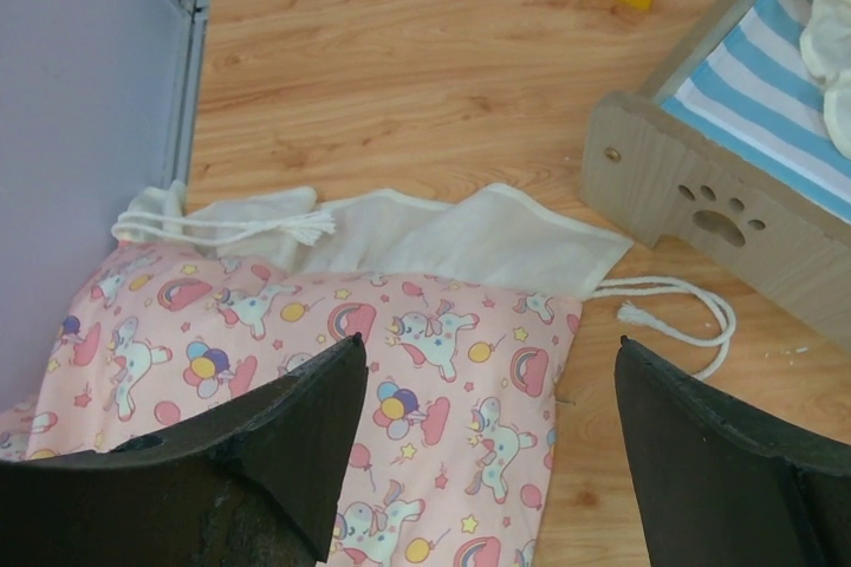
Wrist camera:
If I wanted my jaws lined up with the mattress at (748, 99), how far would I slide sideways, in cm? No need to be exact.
Right: 17 cm
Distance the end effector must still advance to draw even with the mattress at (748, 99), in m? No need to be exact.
0.24 m
